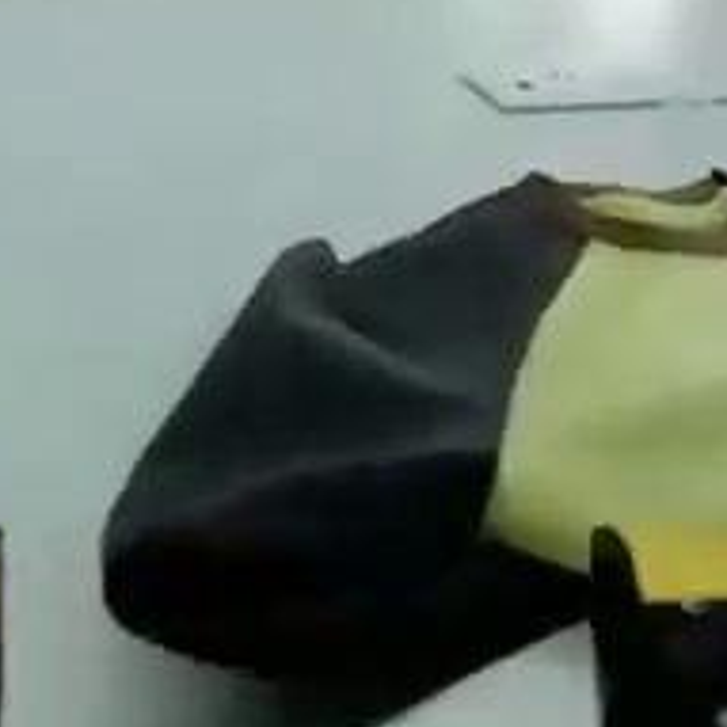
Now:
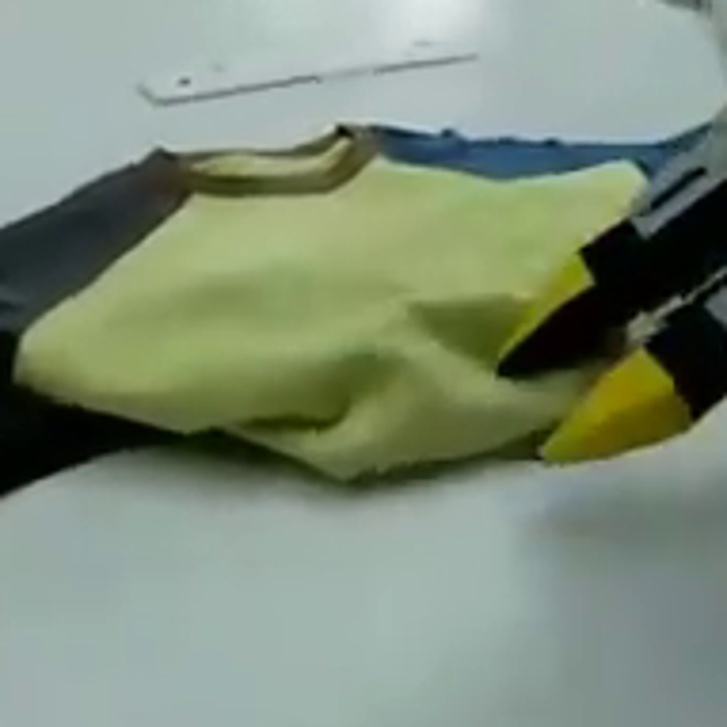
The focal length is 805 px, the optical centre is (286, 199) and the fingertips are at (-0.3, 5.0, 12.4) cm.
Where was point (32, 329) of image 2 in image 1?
[505, 433]
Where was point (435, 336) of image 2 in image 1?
out of view
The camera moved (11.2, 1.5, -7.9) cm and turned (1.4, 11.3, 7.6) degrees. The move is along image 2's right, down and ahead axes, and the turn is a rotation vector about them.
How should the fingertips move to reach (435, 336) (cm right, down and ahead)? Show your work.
In image 1: out of view, so can't triangulate
Depth ≈ 27.3 cm
Right of the camera ≈ 5.2 cm
Down from the camera ≈ 4.8 cm
From the fingertips = (right, down, depth) - fingertips = (5.2, 4.8, 27.3) - (-0.3, 5.0, 12.4) = (5.5, -0.2, 14.9) cm
Would closing now pinch that exact spot? no
